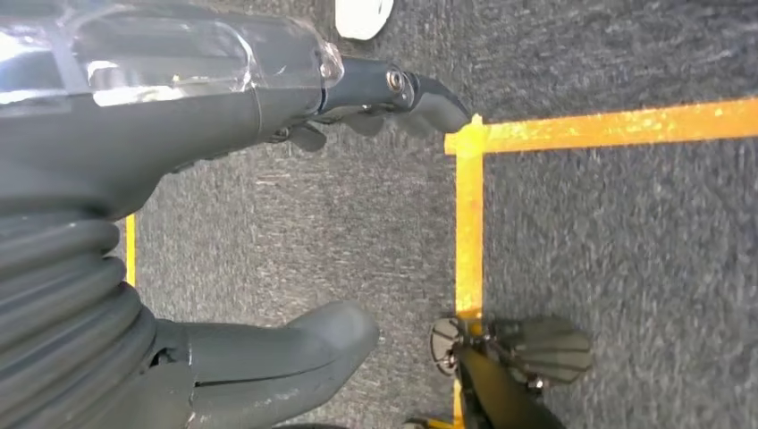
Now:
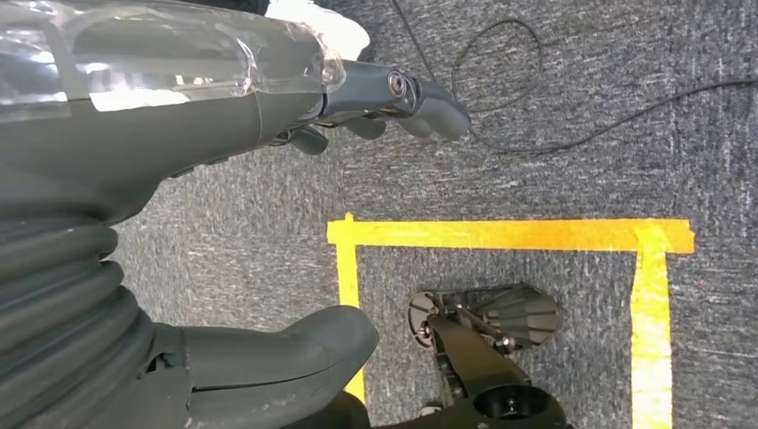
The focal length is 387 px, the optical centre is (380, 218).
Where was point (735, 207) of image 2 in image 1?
out of view
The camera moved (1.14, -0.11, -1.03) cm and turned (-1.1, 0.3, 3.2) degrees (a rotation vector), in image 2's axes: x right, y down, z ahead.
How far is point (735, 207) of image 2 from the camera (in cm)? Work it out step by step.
Same point in image 1: out of view, so can't triangulate
Depth by eye ≈ 39.7 cm
